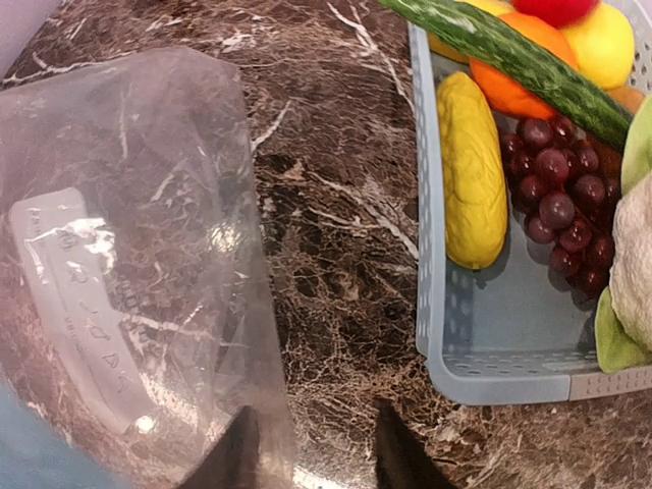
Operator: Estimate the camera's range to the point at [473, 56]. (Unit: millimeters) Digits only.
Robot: 152
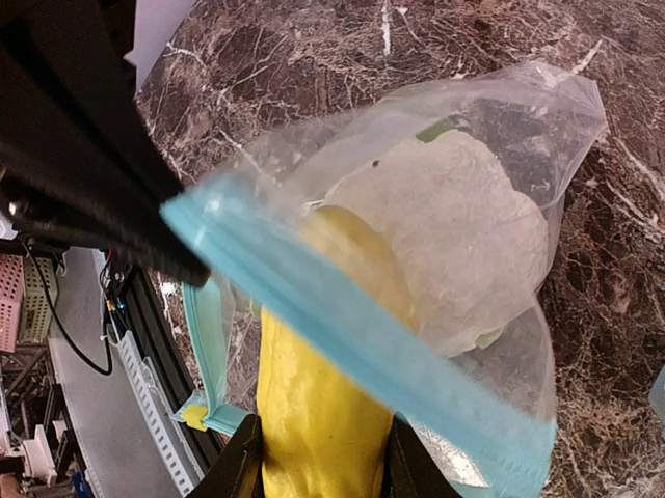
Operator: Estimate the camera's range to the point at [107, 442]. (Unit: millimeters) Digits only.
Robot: 434
